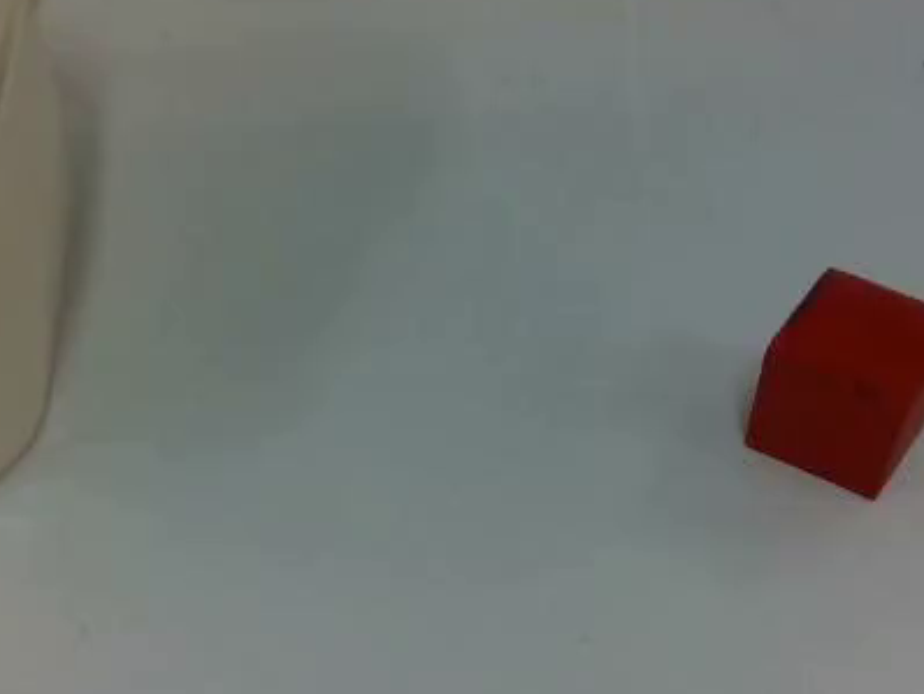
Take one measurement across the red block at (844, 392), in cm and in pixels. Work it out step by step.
Physical span ≈ 6.8 cm
Edges: (810, 473), (888, 289)
Span in the image = √((888 − 810)² + (473 − 289)²) = 200 px
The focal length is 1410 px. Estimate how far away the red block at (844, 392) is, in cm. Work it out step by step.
Depth = focal length × physical span / span in the image = 1410 × 6.8 / 200 = 47.9 cm
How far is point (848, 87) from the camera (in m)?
0.651
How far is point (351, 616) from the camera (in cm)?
47.4
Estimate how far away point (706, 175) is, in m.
0.615
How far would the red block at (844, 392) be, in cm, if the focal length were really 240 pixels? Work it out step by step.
Depth = focal length × physical span / span in the image = 240 × 6.8 / 200 = 8.2 cm
